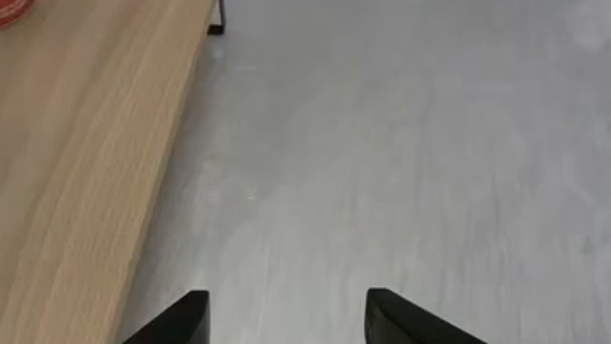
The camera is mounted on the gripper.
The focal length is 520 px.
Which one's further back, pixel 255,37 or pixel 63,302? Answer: pixel 255,37
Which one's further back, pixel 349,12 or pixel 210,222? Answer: pixel 349,12
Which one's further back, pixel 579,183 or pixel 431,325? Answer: pixel 579,183
